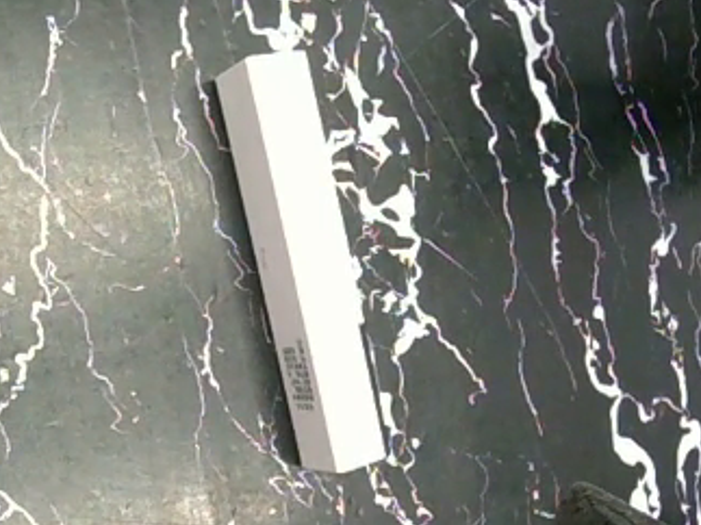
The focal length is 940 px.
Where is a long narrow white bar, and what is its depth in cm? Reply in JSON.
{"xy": [265, 85], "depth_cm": 32.5}
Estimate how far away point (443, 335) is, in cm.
40.0
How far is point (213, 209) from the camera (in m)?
0.348
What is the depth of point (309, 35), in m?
0.367
